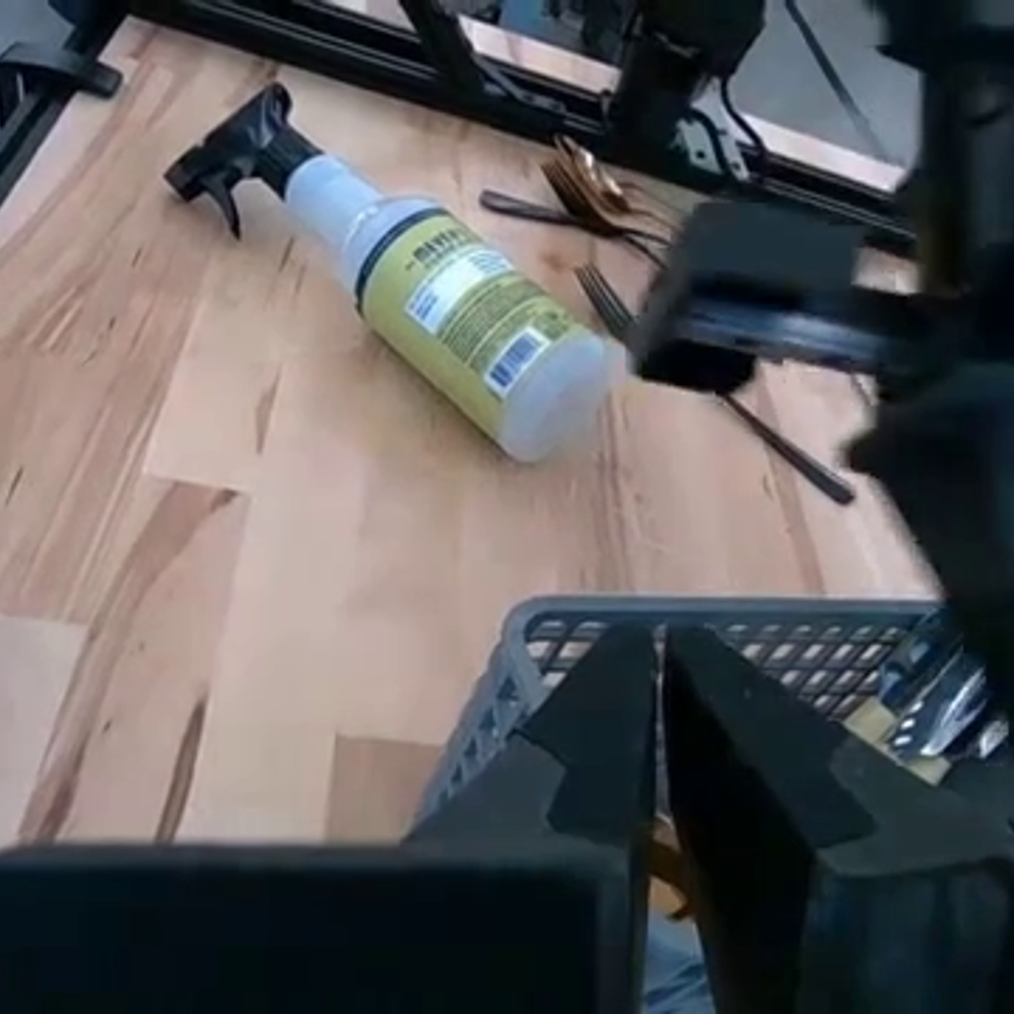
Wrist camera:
> where is the yellow-green label at (457, 311) relative to the dark utensil at (609, 305) in camera left/right, up/down, forward/back terms? (in cm) A rough figure will do.
7 centimeters to the left; 3 centimeters down; 14 centimeters back
> Is the yellow-green label narrower than a width of 10 centimeters?
Yes
